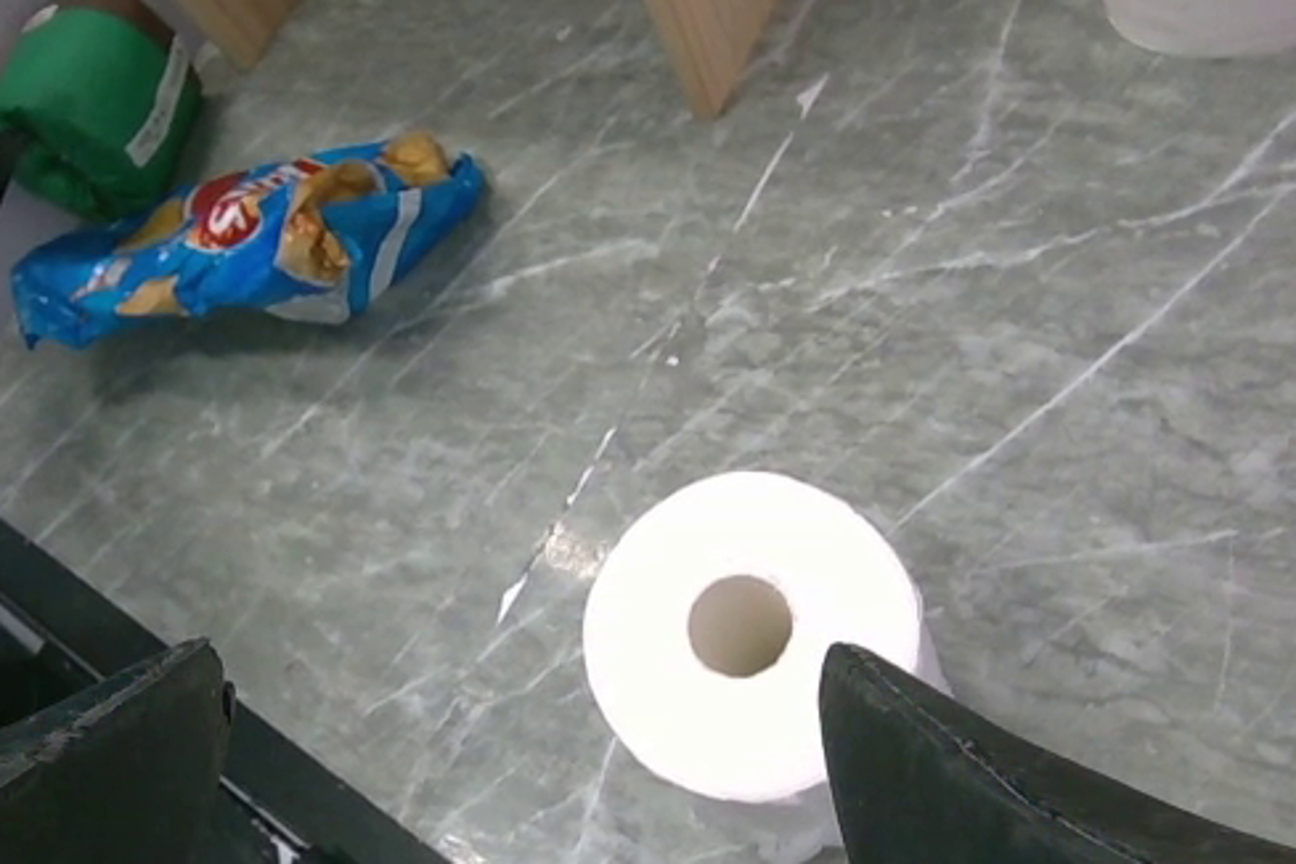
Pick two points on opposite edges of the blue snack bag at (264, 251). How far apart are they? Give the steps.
Real size: about 28.8 cm
Opposite edges: (16, 309), (476, 203)
Size in the image = sqrt((476 - 16)^2 + (309 - 203)^2) = 472 px
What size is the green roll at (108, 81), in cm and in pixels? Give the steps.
Real size: about 14.3 cm
Opposite edges: (53, 199), (144, 7)
Size in the image = sqrt((144 - 53)^2 + (199 - 7)^2) = 212 px
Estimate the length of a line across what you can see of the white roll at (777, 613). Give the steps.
Real size: about 10.6 cm
Opposite edges: (620, 741), (878, 533)
Size in the image = sqrt((878 - 620)^2 + (741 - 533)^2) = 331 px
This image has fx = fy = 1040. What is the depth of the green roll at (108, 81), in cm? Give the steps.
Distance from the camera = focal length * real size / size in the image = 1040 * 14.3 / 212 = 70.2 cm
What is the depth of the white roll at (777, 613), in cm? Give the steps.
Distance from the camera = focal length * real size / size in the image = 1040 * 10.6 / 331 = 33.3 cm
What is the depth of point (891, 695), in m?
0.119
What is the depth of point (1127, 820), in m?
0.084
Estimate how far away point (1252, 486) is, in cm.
38.3
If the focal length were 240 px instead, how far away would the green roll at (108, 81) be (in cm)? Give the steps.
Distance from the camera = focal length * real size / size in the image = 240 * 14.3 / 212 = 16.2 cm
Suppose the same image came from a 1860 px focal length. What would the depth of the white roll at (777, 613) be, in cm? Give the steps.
Distance from the camera = focal length * real size / size in the image = 1860 * 10.6 / 331 = 59.6 cm
